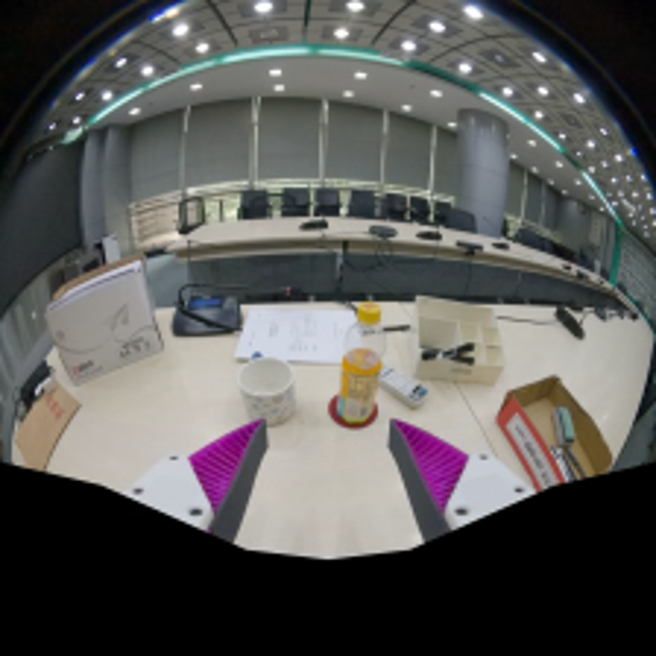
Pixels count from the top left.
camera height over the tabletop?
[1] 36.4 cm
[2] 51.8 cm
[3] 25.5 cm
1
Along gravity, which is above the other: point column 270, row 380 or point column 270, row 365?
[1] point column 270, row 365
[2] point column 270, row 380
1
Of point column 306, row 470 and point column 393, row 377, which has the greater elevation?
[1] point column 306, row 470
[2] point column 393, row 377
2
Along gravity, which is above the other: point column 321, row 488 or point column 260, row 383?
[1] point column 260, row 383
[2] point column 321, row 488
1
